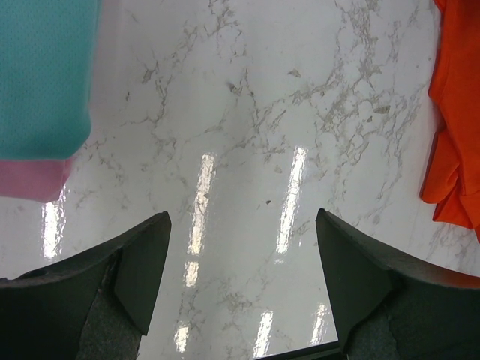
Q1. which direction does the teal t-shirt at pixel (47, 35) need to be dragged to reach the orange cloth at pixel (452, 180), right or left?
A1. right

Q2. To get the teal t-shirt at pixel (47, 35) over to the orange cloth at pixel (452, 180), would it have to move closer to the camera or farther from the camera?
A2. farther

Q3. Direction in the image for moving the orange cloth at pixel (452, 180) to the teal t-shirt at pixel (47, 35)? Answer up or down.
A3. up

